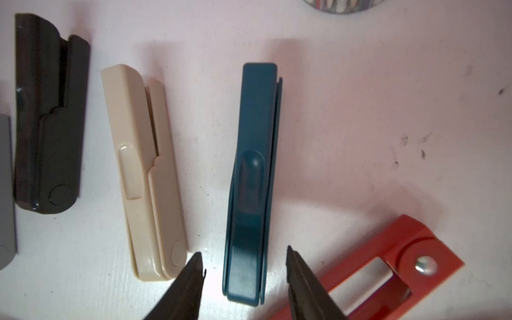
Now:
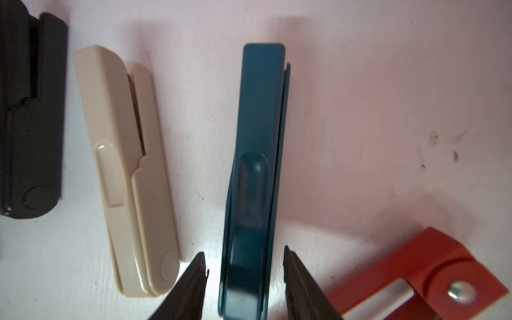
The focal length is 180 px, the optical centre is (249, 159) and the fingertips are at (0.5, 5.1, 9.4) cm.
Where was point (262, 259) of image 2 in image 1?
[260, 243]
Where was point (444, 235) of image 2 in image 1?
[415, 220]
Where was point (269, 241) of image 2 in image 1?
[266, 227]
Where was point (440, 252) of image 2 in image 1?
[409, 233]
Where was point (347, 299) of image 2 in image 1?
[334, 279]
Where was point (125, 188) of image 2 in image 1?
[143, 183]
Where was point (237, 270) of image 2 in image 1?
[239, 252]
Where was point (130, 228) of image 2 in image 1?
[146, 217]
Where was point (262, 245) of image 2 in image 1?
[260, 230]
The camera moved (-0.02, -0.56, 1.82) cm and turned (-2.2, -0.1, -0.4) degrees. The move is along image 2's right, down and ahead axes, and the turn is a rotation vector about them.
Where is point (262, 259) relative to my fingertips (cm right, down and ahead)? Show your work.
Match in image 1: (260, 243)
Lens distortion: small
Without the rotation = (260, 243) rotated by (2.2, 0.1, 0.4) degrees = (260, 235)
Shift in y = 235 - 259 = -24 px
Pixels from centre = 235 - 159 = 76 px
Depth = (focal length * move down - pixels from centre * move ahead) / shift = (180 * (-0.56) - 76 * 1.82) / (-24) = (-100.8 - 138.32) / (-24) = -239.12 / (-24) = 10.0 cm
Right of the camera ~ 0.7 cm
Down from the camera ~ 5.2 cm
From the fingertips = (right, down, depth) - fingertips = (0.7, 5.2, 10.0) - (0.5, 5.1, 9.4) = (0.2, 0.1, 0.6) cm
Is that point where the fingertips would close? yes
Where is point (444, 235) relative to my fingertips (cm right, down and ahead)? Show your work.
Match in image 1: (415, 220)
Lens distortion: small
Without the rotation = (415, 220) rotated by (2.2, 0.1, 0.4) degrees = (413, 214)
Shift in x = 413 - 444 = -31 px
Pixels from centre = 413 - 249 = 164 px
Depth = (focal length * move right - pixels from centre * move ahead) / shift = (180 * (-0.02) - 164 * 1.82) / (-31) = (-3.6 - 298.48) / (-31) = -302.08 / (-31) = 9.7 cm
Right of the camera ~ 10.6 cm
Down from the camera ~ 3.8 cm
From the fingertips = (right, down, depth) - fingertips = (10.6, 3.8, 9.7) - (0.5, 5.1, 9.4) = (10.1, -1.3, 0.3) cm
Is that point where the fingertips would close? no
